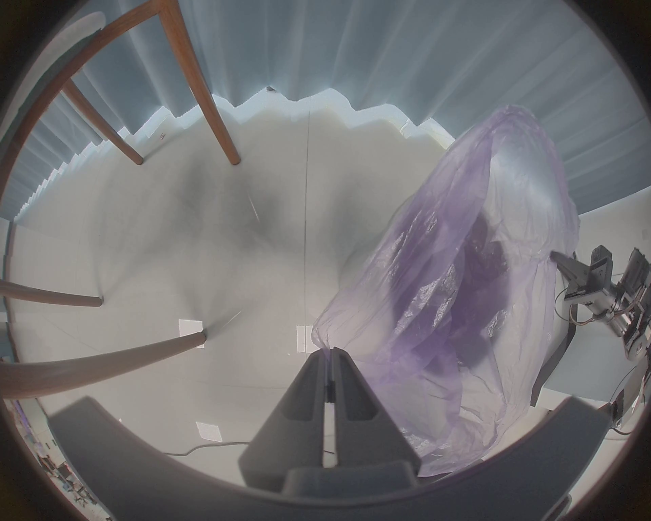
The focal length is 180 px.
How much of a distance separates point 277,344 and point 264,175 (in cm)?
38.1

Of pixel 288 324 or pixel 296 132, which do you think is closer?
pixel 288 324

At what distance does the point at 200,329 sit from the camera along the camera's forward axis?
31.5 centimetres

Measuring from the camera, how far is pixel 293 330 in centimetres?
35.0

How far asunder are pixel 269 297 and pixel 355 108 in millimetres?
559

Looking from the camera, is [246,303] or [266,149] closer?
[246,303]

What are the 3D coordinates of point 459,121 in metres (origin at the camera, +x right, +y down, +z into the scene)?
(0.462, -0.481, 0.410)

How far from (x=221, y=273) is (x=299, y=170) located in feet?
0.977

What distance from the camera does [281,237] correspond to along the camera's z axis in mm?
369

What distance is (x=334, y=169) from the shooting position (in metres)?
0.414

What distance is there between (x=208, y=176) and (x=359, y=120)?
46.7 cm

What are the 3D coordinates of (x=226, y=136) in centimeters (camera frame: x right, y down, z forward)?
(-19.4, -24.5, 27.4)

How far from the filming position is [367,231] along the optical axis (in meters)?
0.410

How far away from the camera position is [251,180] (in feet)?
1.230

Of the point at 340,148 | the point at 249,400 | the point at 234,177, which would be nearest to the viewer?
the point at 249,400

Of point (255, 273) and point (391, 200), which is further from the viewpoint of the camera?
point (391, 200)

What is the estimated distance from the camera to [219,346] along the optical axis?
31.8cm

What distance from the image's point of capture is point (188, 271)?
32.6 centimetres

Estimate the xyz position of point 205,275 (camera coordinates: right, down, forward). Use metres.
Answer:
(-0.254, 0.031, 0.332)

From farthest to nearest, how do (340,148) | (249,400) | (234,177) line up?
(340,148), (234,177), (249,400)

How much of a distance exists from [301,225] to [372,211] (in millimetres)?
177

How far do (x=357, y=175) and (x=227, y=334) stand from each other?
18.99 inches

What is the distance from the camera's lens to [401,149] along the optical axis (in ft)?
1.519
